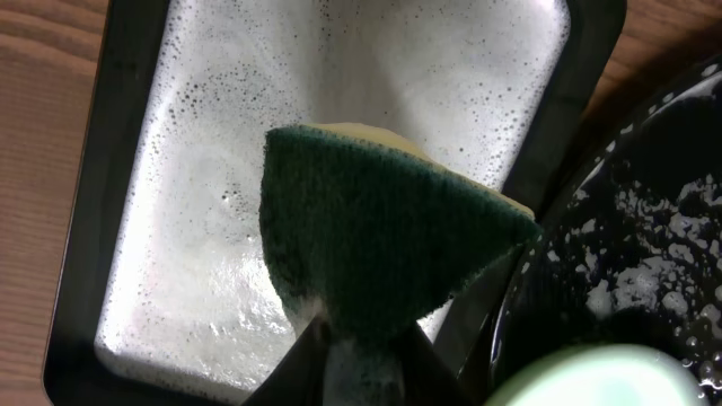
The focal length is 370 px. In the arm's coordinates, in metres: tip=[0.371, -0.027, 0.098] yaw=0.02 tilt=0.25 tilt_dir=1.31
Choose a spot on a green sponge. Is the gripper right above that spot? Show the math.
Green sponge: pixel (385, 230)
Where the gripper would land: (360, 333)
Offset right in the picture ≈ 0.005 m
Offset up in the picture ≈ 0.030 m
Picture right, in the arm's axes = (cos(yaw), sin(yaw)) = (cos(0.02), sin(0.02)) = (1.000, 0.020)
Picture up, in the arm's axes = (-sin(yaw), cos(yaw)) = (-0.020, 1.000)
Move = offset right · picture right + offset up · picture up = 0.005 · (1.000, 0.020) + 0.030 · (-0.020, 1.000) = (0.004, 0.030) m
Goal = tip + move = (0.371, -0.027) + (0.004, 0.030) = (0.375, 0.003) m
Length of the move = √(0.004² + 0.030²) = 0.030 m
Lined up (within 0.02 m)? 0.030 ≥ 0.02, so no
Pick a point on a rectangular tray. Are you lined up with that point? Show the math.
Rectangular tray: pixel (420, 68)
Where the gripper would land: (360, 333)
Offset right in the picture ≈ 0.034 m
Offset up in the picture ≈ 0.079 m
Picture right, in the arm's axes = (cos(yaw), sin(yaw)) = (cos(0.02), sin(0.02)) = (1.000, 0.020)
Picture up, in the arm's axes = (-sin(yaw), cos(yaw)) = (-0.020, 1.000)
Move = offset right · picture right + offset up · picture up = 0.034 · (1.000, 0.020) + 0.079 · (-0.020, 1.000) = (0.032, 0.080) m
Goal = tip + move = (0.371, -0.027) + (0.032, 0.080) = (0.403, 0.053) m
Length of the move = √(0.032² + 0.080²) = 0.086 m
Lined up (within 0.02 m)? 0.086 ≥ 0.02, so no
